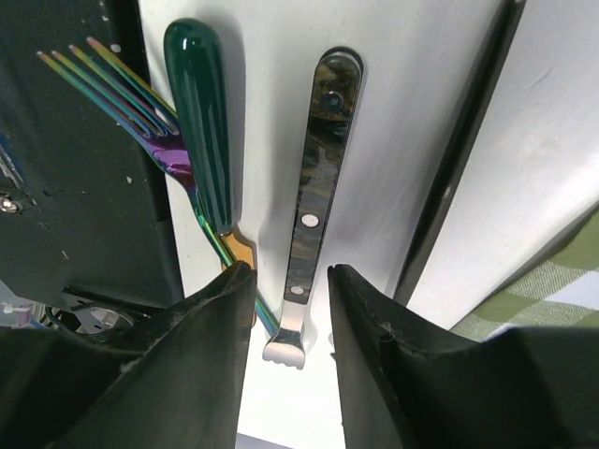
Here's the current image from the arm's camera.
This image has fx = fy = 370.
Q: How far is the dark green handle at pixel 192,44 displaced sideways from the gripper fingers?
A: 2.3 cm left
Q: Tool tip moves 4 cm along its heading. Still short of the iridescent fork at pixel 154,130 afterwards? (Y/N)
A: N
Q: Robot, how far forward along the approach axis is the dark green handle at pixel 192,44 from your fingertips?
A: 0.8 cm
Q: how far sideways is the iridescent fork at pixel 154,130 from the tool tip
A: 4.5 cm left
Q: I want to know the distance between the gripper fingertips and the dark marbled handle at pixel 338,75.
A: 8.1 cm
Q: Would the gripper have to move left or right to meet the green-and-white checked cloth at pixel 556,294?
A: right
